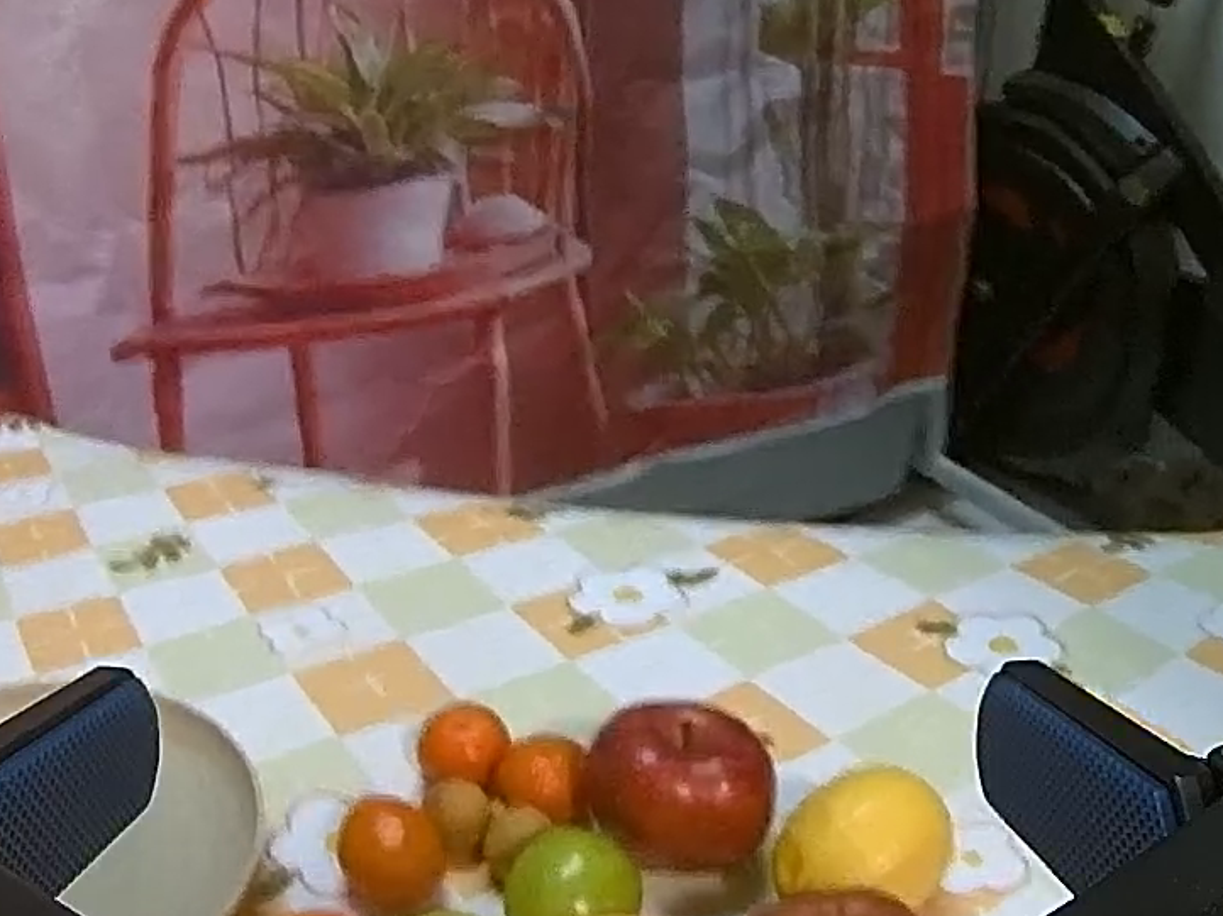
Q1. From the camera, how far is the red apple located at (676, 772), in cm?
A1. 41.6 cm

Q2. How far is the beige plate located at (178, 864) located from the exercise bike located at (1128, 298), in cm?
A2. 125.7 cm

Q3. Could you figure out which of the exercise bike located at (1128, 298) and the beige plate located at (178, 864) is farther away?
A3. The exercise bike

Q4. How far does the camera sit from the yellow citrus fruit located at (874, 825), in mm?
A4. 388 mm

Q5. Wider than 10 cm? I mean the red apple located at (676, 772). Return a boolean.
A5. False

